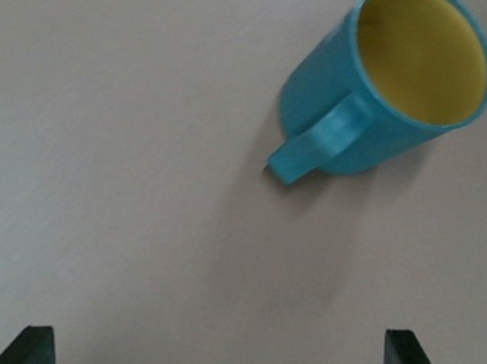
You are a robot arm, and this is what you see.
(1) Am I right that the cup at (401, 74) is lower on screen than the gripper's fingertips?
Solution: no
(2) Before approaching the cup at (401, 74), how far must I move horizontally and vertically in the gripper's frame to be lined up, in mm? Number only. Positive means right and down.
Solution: 92, -80
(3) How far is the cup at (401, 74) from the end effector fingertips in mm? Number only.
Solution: 202
